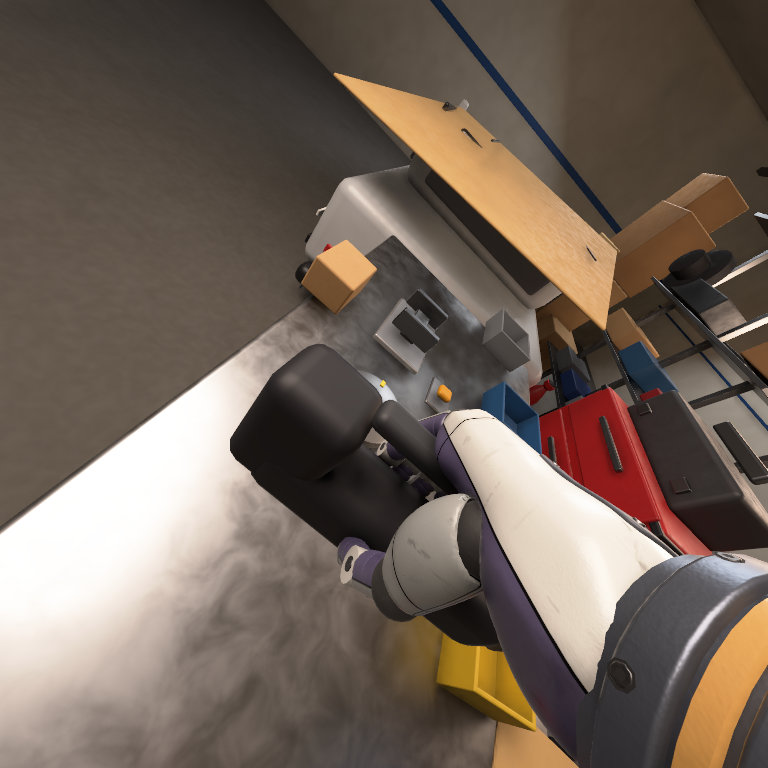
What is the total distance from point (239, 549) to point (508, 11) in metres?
7.104

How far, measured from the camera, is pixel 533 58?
4512mm

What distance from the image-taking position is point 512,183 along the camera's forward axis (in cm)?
172.9

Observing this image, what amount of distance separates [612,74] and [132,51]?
234.26 inches

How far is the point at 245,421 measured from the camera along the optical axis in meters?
0.151

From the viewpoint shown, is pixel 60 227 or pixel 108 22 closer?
pixel 60 227

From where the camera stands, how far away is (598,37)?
4.209 metres

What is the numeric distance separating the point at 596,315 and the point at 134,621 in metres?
1.549

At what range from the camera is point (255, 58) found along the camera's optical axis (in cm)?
358.4

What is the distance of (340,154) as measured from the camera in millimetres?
3709

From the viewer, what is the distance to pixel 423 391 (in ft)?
2.790

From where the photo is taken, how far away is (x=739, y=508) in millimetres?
1021

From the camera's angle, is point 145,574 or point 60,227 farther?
point 60,227

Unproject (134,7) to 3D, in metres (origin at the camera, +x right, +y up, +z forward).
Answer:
(-2.099, 3.168, 2.532)

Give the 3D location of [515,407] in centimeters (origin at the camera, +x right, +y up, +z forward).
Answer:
(45.4, -8.1, 103.9)

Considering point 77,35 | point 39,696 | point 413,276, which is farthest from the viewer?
point 77,35

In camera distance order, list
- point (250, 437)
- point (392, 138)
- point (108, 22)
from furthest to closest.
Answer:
point (392, 138) > point (108, 22) > point (250, 437)

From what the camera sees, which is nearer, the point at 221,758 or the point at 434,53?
the point at 221,758

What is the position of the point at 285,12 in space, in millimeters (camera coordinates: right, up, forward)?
(-1667, 6289, 5095)

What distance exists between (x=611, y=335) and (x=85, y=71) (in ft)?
14.136

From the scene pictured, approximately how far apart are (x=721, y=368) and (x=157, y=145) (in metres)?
6.624

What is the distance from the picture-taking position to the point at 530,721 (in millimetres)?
465

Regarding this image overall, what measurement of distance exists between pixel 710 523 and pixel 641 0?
6.563 m
